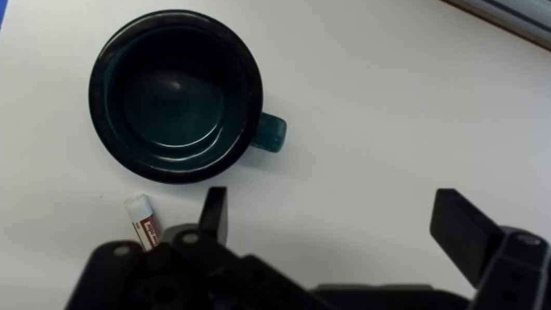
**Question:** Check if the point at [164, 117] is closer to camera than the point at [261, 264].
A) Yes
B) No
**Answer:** B) No

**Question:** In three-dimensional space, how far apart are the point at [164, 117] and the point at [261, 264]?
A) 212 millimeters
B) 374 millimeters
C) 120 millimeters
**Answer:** A) 212 millimeters

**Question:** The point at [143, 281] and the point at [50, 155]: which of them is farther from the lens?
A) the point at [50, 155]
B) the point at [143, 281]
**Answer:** A) the point at [50, 155]

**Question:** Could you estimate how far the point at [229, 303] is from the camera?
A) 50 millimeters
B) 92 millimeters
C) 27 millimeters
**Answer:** B) 92 millimeters

